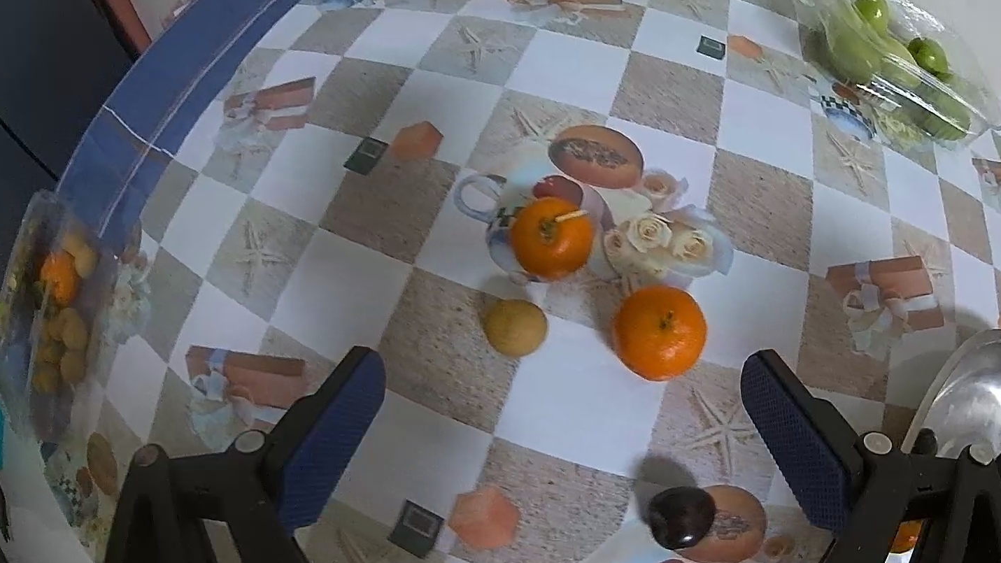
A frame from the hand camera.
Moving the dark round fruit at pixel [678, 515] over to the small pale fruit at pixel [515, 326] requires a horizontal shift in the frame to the left.
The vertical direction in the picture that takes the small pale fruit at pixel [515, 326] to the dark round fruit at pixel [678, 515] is down.
